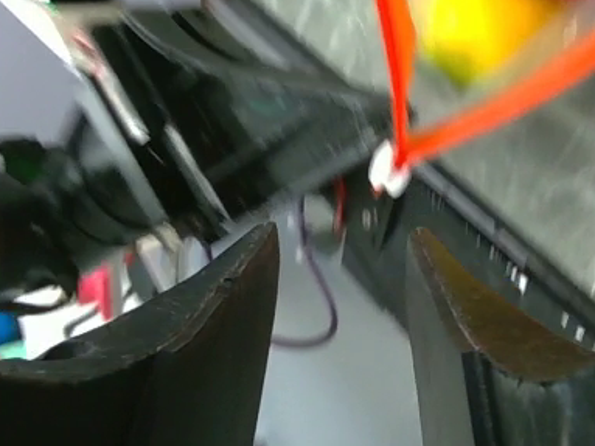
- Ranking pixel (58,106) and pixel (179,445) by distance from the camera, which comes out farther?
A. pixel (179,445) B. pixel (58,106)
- B
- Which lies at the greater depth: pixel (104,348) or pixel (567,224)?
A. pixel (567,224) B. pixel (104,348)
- A
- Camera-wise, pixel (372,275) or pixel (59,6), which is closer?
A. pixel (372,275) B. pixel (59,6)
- B
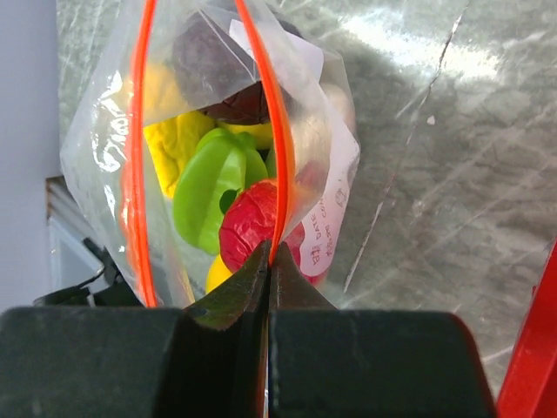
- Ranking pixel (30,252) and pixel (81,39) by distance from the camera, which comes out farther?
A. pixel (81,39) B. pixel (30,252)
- B
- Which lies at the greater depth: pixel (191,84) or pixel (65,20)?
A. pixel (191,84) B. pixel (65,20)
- B
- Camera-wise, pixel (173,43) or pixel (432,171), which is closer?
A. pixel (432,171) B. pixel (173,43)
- B
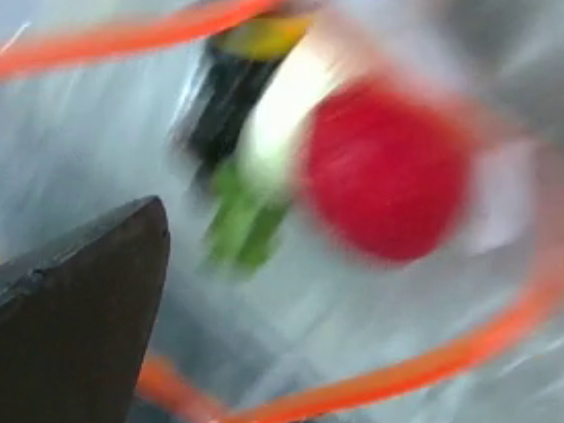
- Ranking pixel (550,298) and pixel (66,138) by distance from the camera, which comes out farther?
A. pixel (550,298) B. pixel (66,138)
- B
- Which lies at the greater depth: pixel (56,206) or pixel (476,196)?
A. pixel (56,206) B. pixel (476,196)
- A
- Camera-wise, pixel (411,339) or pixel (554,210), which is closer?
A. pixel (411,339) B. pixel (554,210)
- B
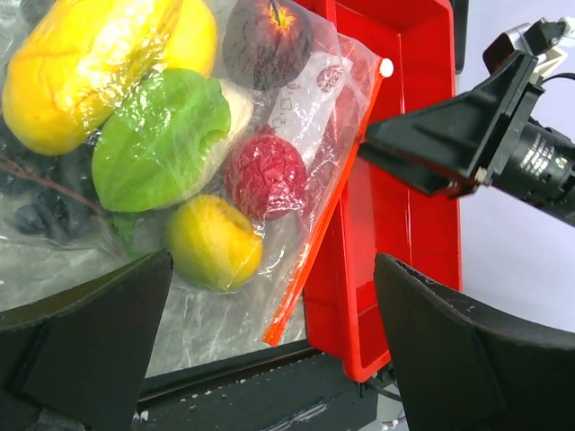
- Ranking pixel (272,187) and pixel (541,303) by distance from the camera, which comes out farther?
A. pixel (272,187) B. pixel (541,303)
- B
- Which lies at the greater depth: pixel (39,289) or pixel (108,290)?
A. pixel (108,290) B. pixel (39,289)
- B
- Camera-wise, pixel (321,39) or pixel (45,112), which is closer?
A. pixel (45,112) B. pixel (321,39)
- A
